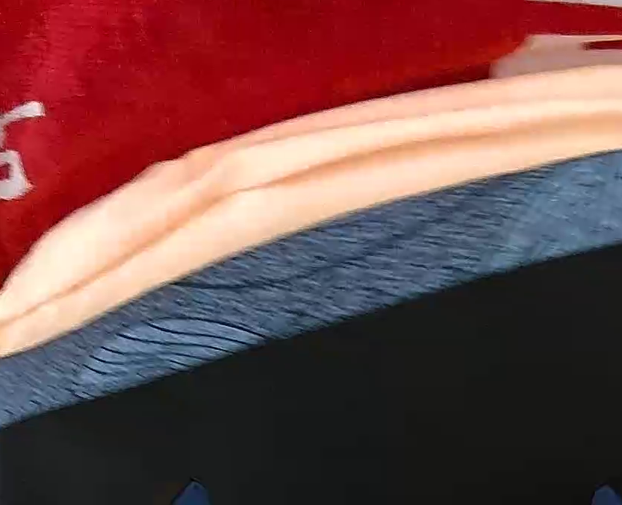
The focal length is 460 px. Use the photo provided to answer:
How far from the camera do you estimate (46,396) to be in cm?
23.0

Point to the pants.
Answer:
[431,434]

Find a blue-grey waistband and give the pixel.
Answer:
(393, 255)

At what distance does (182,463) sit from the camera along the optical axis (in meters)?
0.183

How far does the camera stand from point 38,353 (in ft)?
0.792

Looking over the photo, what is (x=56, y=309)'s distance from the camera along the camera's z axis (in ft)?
0.775

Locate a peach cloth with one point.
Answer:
(317, 151)
